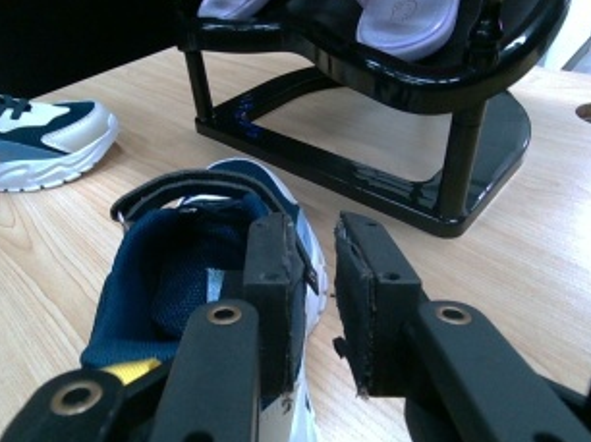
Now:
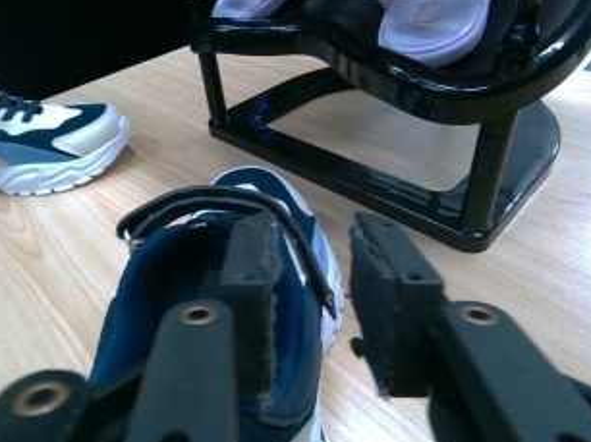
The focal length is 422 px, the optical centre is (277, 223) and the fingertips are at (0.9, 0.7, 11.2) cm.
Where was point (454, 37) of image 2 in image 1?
[427, 33]
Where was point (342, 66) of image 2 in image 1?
[323, 62]
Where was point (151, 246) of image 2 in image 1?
[144, 227]
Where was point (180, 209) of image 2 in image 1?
[171, 192]
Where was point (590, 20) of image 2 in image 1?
[549, 17]
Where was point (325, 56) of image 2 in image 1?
[306, 53]
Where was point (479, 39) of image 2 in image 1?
[450, 35]
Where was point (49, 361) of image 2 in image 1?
[43, 348]
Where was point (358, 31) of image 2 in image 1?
[337, 29]
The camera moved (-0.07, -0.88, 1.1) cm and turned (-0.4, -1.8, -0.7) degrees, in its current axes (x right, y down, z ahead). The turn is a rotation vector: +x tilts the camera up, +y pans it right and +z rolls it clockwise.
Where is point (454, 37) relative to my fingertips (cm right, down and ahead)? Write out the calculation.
In image 1: (427, 33)
Lens distortion: small
Corrected for the turn = (427, 33) rotated by (0.4, 1.8, 0.7) degrees = (445, 29)
Parallax in x = 445 - 454 = -9 px, too small to triangulate
Depth by eye ≈ 20.5 cm
Right of the camera = (x - centre x) * depth / focal length = (454 - 277) * 20.5 / 422 = 8.6 cm
Down from the camera = (y - centre y) * depth / focal length = (37 - 223) * 20.5 / 422 = -9.0 cm
From the fingertips = (right, down, depth) - fingertips = (8.6, -9.0, 20.5) - (0.9, 0.7, 11.2) = (7.7, -9.7, 9.3) cm
Between the fingers? no
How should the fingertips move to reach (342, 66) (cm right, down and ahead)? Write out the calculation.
In image 1: (323, 62)
Lens distortion: small
Corrected for the turn = (323, 62) rotated by (0.4, 1.8, 0.7) degrees = (339, 59)
Parallax in y = 59 - 66 = -7 px, too small to triangulate
Depth by eye ≈ 24.5 cm
Right of the camera = (x - centre x) * depth / focal length = (342 - 277) * 24.5 / 422 = 3.8 cm
Down from the camera = (y - centre y) * depth / focal length = (66 - 223) * 24.5 / 422 = -9.1 cm
From the fingertips = (right, down, depth) - fingertips = (3.8, -9.1, 24.5) - (0.9, 0.7, 11.2) = (2.9, -9.8, 13.3) cm
Between the fingers? no
